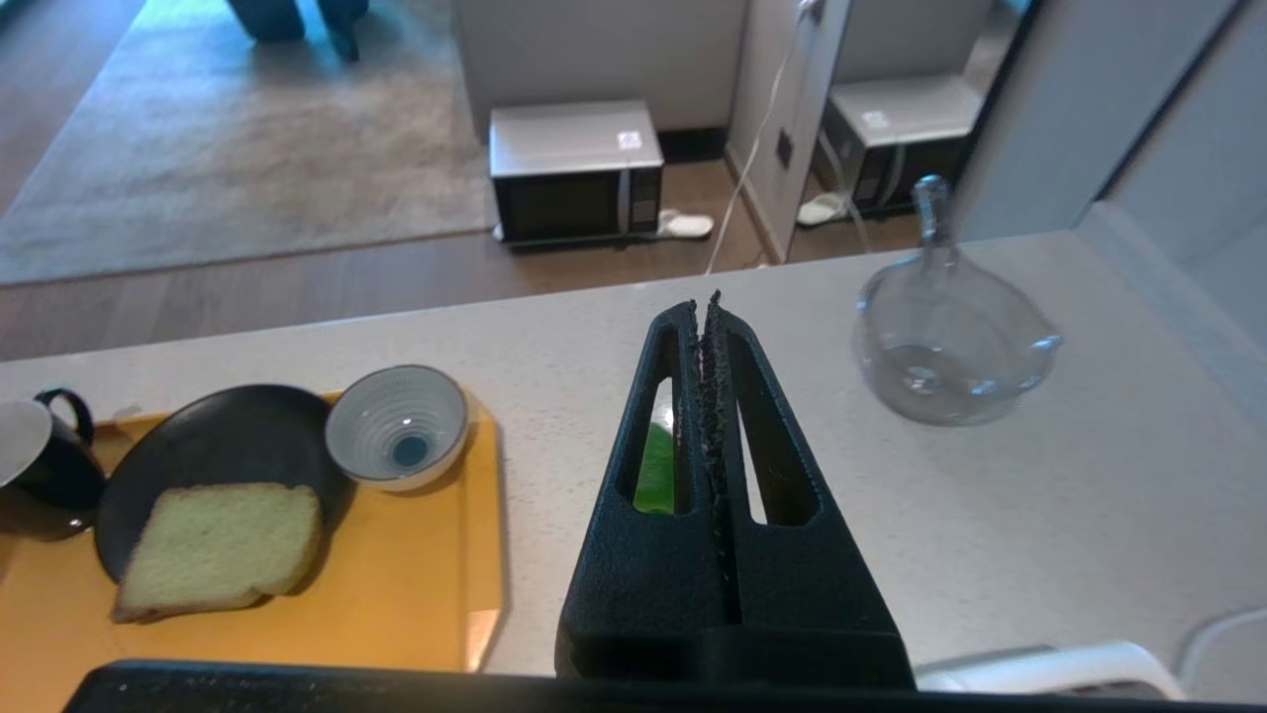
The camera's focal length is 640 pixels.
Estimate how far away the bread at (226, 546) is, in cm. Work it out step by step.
Real size ≈ 13.9 cm
Edges: (131, 558), (320, 536)
Size in pixels = √((320 - 131)² + (558 - 536)²) = 190 px
Distance = focal length · real size / size in pixels = 640 · 13.9 / 190 = 46.8 cm
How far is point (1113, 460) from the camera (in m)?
0.552
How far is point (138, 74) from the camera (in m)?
2.515
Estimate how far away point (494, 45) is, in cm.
181.7
